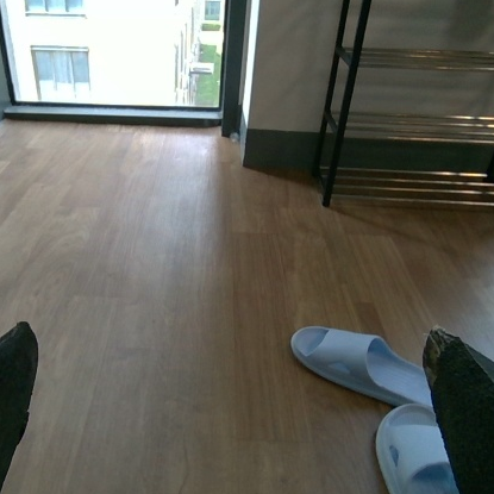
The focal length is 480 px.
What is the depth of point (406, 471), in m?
0.563
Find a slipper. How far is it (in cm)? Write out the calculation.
Location: (356, 361)
Endpoints: (354, 389), (374, 336)
Apparent size = sqrt((374 - 354)**2 + (389 - 336)**2) = 57 px
Real size ~ 8.5 cm
Depth = focal length * real size / apparent size = 480 * 8.5 / 57 = 71.6 cm
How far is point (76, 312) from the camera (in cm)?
84.0
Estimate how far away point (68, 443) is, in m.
0.629
